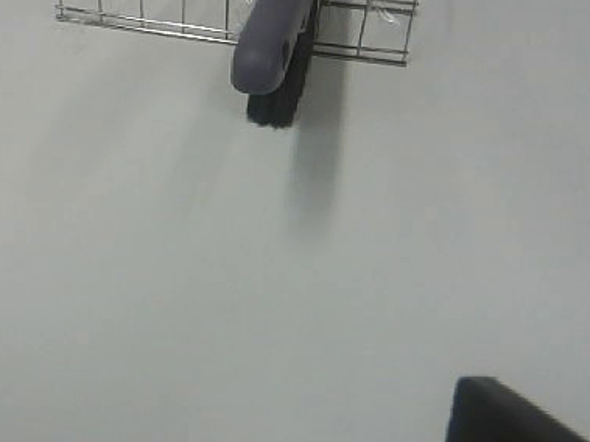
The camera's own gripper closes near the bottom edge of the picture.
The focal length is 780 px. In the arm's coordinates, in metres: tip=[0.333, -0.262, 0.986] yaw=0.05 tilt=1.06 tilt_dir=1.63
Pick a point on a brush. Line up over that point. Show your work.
Brush: pixel (282, 0)
Spot straight below the gripper: below the image
Error right in the image ≈ 0.052 m
Error up in the image ≈ 0.331 m
Image right, in the arm's axes = (cos(yaw), sin(yaw)) = (cos(0.05), sin(0.05)) = (0.999, 0.050)
Image up, in the arm's axes = (-sin(yaw), cos(yaw)) = (-0.050, 0.999)
Move = error right × image right + error up × image up = 0.052 × (0.999, 0.050) + 0.331 × (-0.050, 0.999) = (0.035, 0.333) m
New position = tip + move = (0.333, -0.262) + (0.035, 0.333) = (0.368, 0.071) m
Distance to move = √(0.035² + 0.333²) = 0.335 m
Lined up before moving (within 0.02 m)? 0.335 ≥ 0.02, so no
